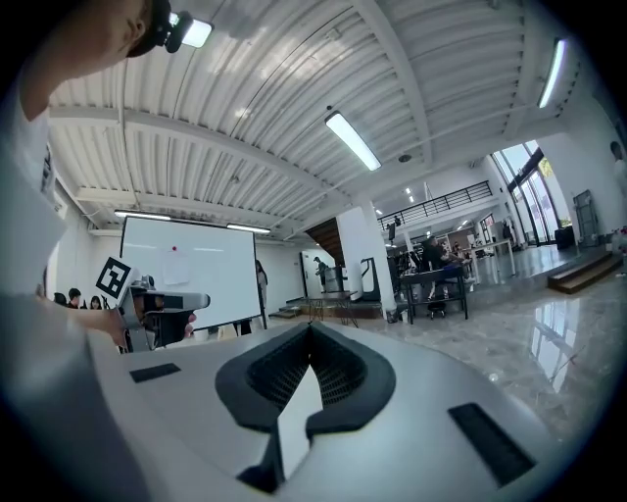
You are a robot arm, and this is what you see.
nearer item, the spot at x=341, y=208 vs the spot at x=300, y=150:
spot at x=300, y=150
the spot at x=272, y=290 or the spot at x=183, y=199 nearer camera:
spot at x=183, y=199
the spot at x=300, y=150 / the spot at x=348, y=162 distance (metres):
0.92
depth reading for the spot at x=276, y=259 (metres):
5.40
